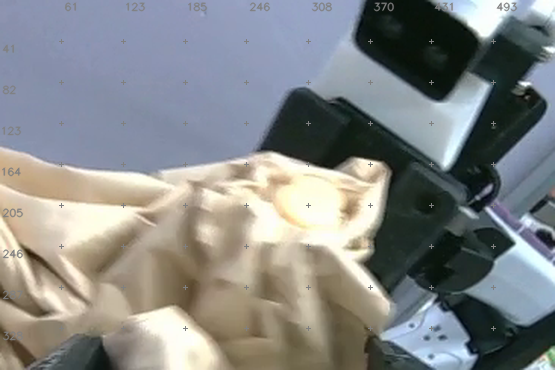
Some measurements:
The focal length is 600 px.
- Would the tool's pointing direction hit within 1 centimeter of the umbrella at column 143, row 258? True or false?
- False
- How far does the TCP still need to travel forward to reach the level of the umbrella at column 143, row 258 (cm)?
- 1.2 centimeters along the approach axis.
